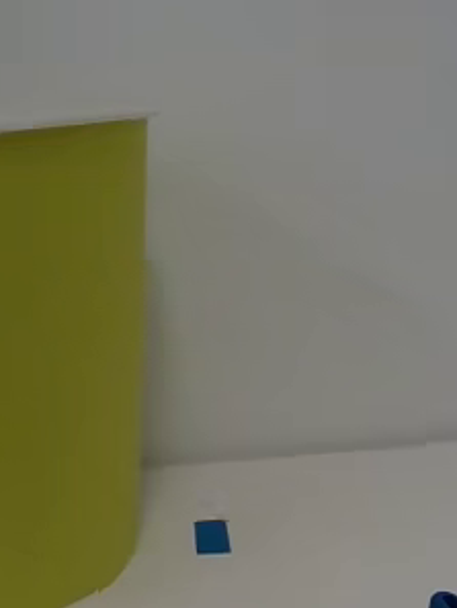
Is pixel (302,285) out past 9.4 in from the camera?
Yep.
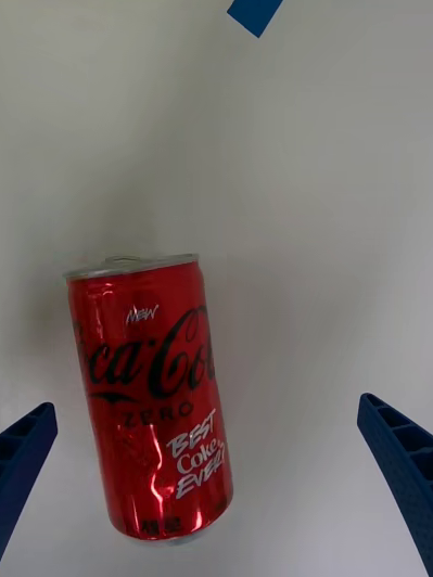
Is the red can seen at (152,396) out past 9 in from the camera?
Nope.
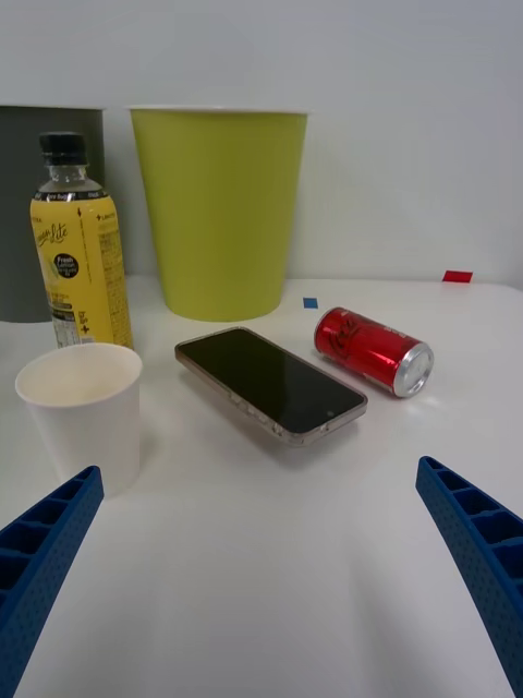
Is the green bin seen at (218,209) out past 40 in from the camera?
Nope.
